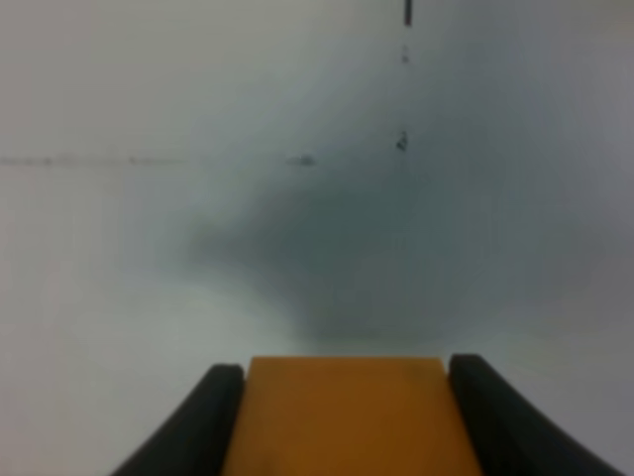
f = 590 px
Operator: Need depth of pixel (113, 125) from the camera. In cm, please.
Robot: 18 centimeters
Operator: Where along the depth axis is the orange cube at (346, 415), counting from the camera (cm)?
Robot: 10 centimeters
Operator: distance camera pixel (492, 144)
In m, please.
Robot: 0.18 meters
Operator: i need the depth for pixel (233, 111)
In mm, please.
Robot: 179 millimeters
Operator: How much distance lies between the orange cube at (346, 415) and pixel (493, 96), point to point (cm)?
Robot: 11 centimeters
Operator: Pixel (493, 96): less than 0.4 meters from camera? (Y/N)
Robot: Y
